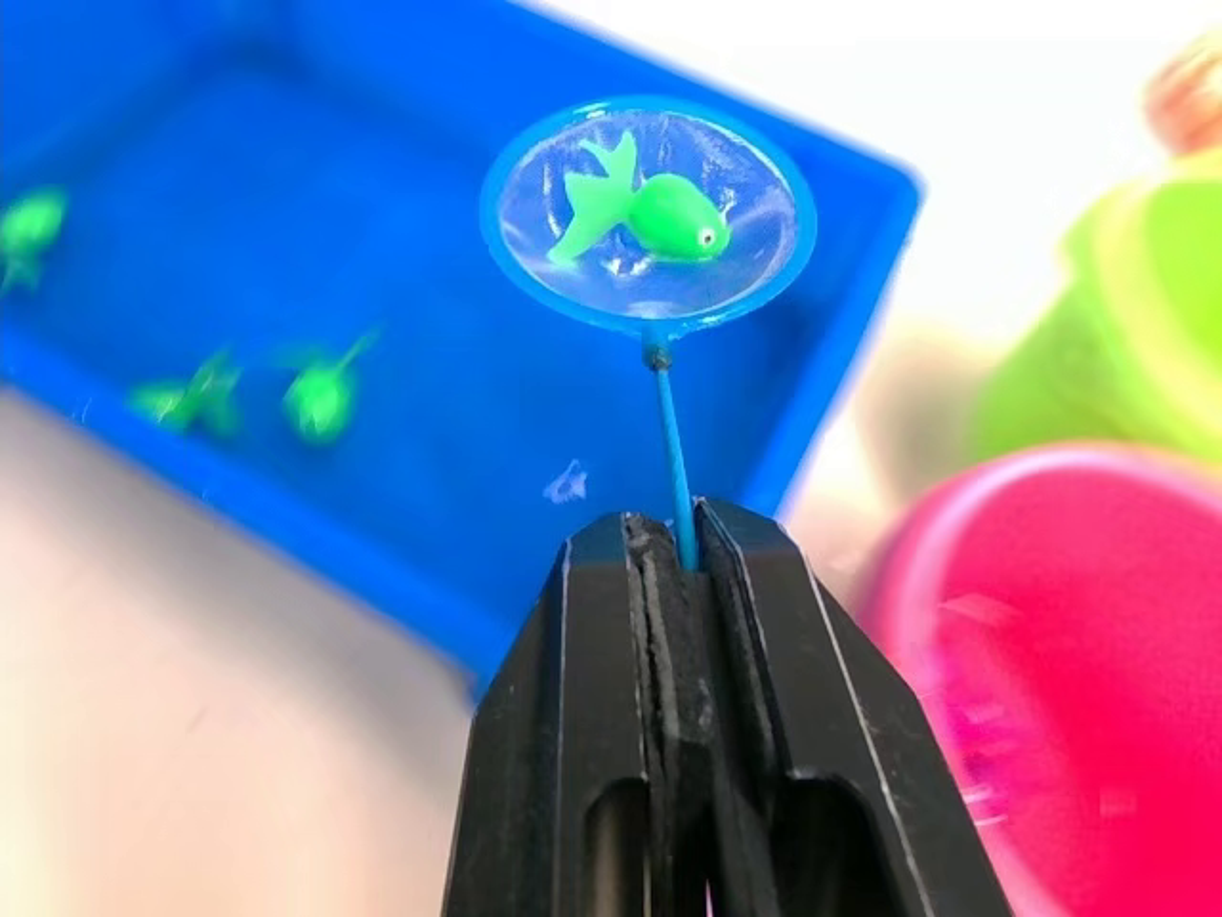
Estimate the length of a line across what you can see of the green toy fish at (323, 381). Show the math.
Physical span: about 1.7 cm
Edges: (300, 374), (354, 391)
Span in pixels = sqrt((354 - 300)^2 + (391 - 374)^2) = 57 px
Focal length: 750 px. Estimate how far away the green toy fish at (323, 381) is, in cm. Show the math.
Depth = focal length * physical span / span in pixels = 750 * 1.7 / 57 = 22.4 cm
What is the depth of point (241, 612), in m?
0.215
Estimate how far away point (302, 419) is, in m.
0.224
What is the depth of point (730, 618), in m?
0.069
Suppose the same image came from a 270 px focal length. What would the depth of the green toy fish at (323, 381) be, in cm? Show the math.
Depth = focal length * physical span / span in pixels = 270 * 1.7 / 57 = 8.1 cm
